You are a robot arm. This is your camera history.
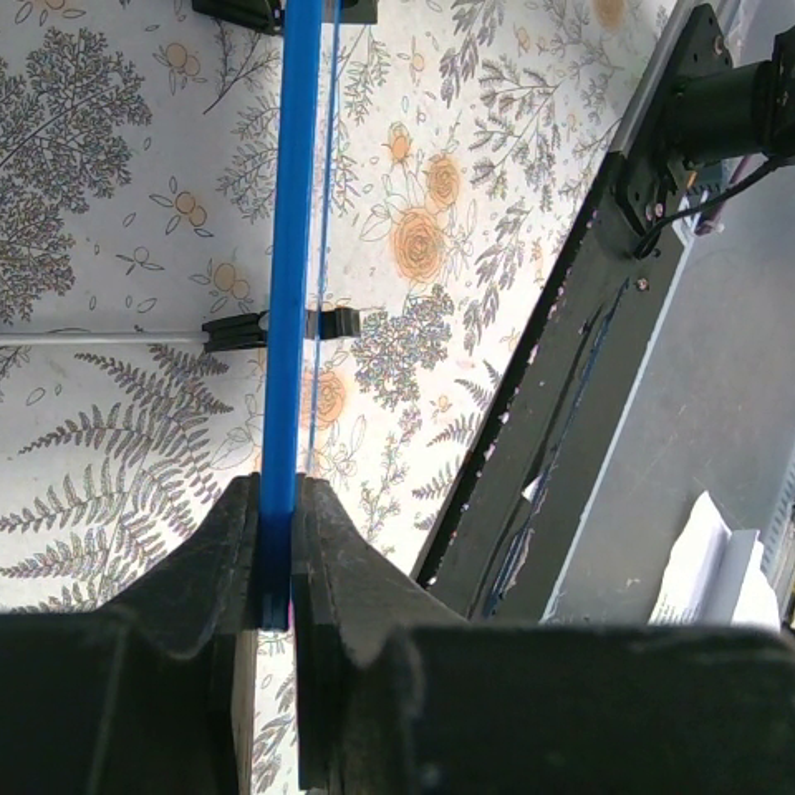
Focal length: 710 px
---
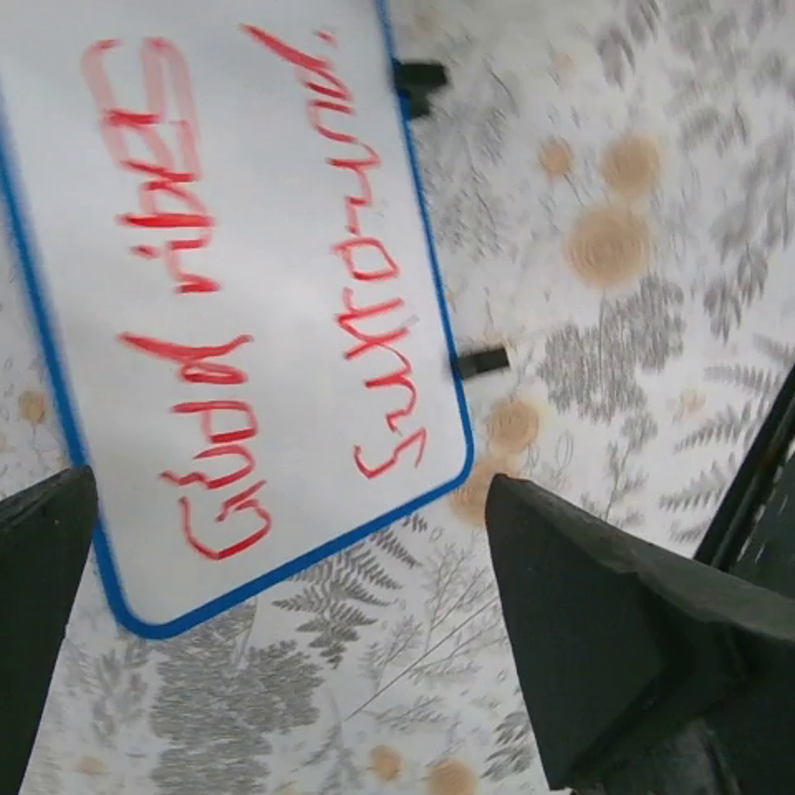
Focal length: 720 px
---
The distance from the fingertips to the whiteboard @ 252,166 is 7.4 inches.
